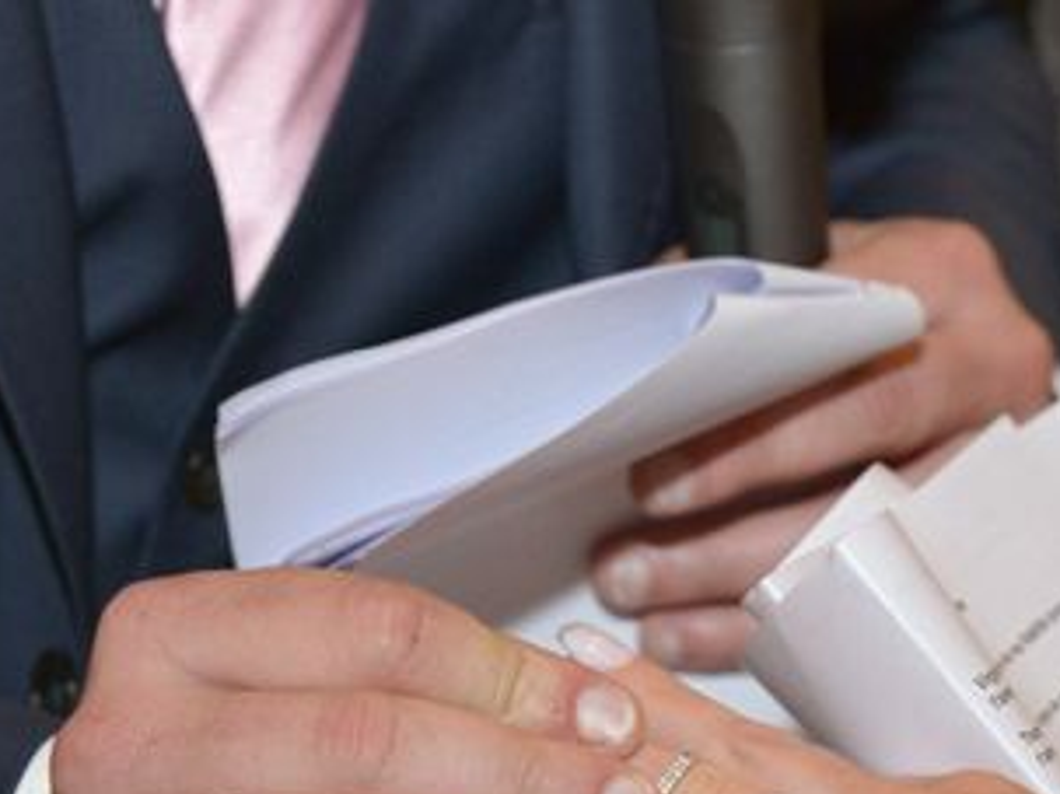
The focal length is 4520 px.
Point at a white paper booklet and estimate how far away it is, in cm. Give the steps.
Pixel: (533, 442)
Edges: (232, 547), (918, 309)
Span in the image = sqrt((918 - 232)^2 + (547 - 309)^2) = 726 px
Real span ≈ 14.0 cm
Depth = focal length * real span / span in the image = 4520 * 14.0 / 726 = 87.2 cm
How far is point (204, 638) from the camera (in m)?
0.806
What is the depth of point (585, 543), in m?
0.947
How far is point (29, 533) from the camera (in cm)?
94.2
